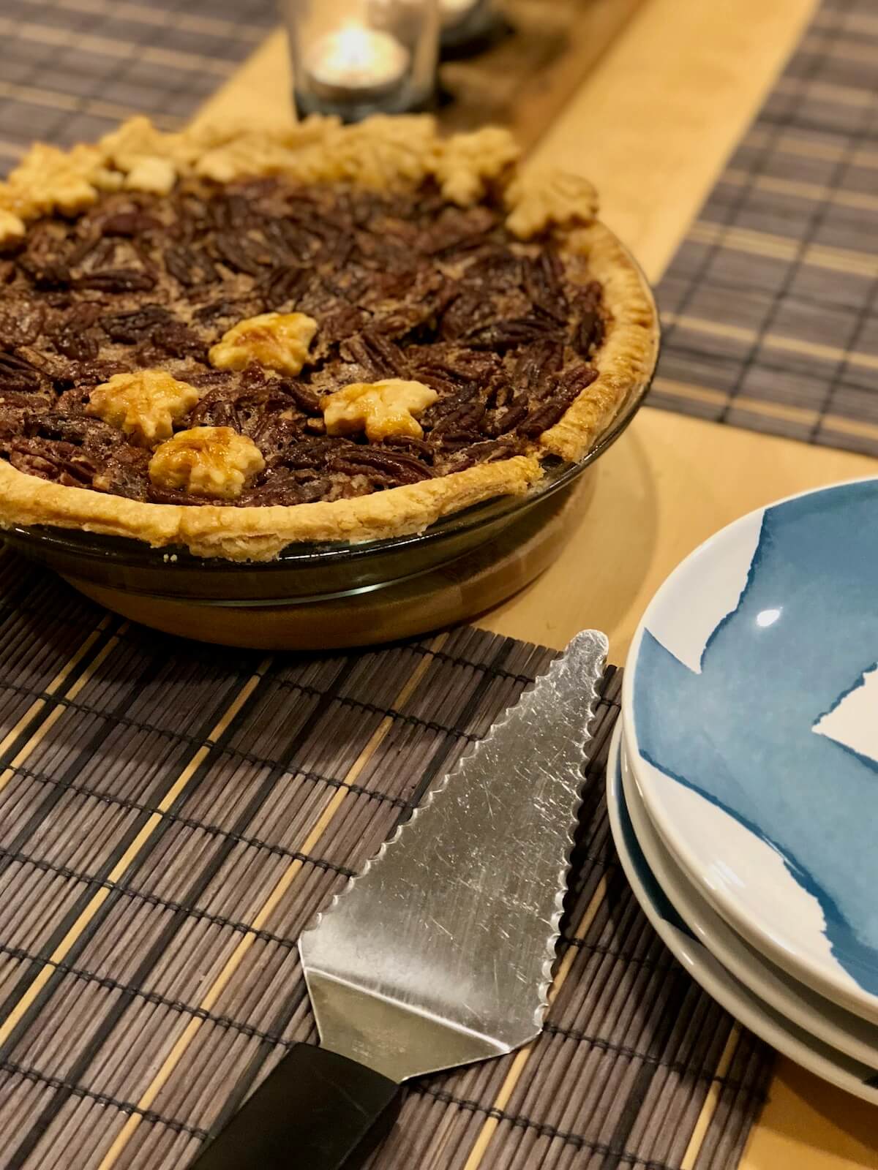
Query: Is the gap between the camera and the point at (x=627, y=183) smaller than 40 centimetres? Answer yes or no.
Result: No.
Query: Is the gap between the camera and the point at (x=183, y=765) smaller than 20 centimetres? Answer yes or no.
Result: No.
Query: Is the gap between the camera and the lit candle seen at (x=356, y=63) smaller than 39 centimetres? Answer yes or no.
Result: No.
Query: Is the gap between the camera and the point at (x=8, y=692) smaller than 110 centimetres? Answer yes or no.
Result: Yes.
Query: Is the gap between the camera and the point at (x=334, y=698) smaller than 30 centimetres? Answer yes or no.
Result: No.
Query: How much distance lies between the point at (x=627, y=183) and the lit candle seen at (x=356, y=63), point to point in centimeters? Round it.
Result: ~11 centimetres.
